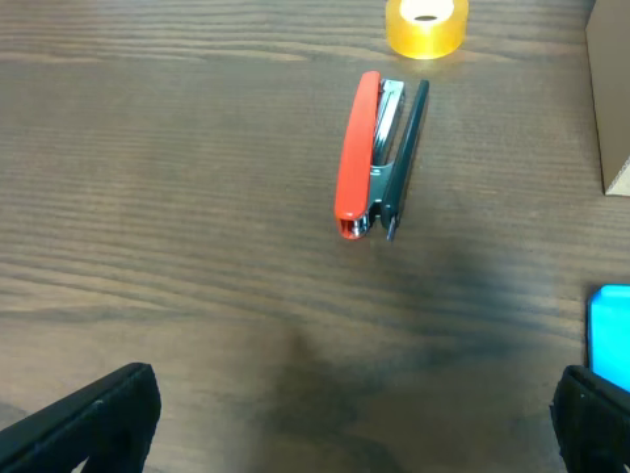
Would the NumPy slice img[:, :img.shape[1] // 2] include the yellow tape roll?
A) no
B) yes
A)
Is nudging the yellow tape roll to the right in the camera frame the way to close the gap between it and the gripper?
A) yes
B) no
B)
